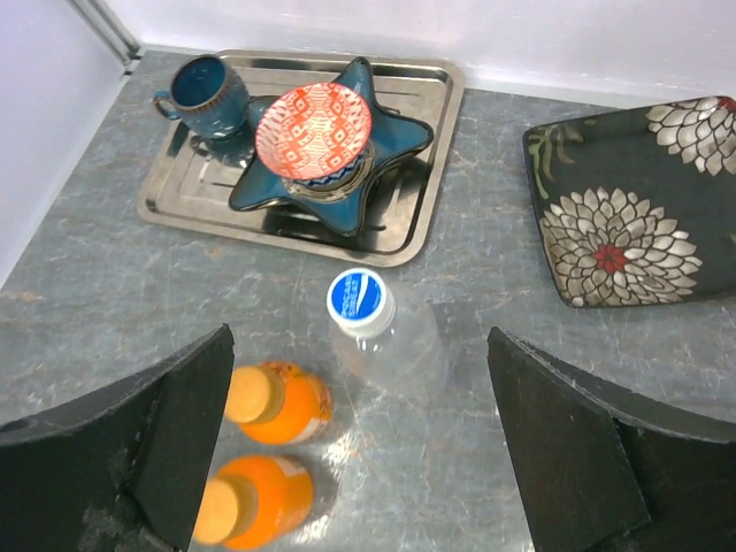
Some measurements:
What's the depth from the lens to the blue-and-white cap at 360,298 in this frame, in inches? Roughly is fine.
Estimated at 8 in.
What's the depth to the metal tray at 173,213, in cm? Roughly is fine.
Somewhere near 52 cm.
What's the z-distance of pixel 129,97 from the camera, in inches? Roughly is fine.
Roughly 24 in.
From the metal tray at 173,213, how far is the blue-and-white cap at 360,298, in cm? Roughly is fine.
It's about 39 cm.
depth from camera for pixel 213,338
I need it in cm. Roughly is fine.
That's 13 cm.
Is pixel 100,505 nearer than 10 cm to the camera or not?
yep
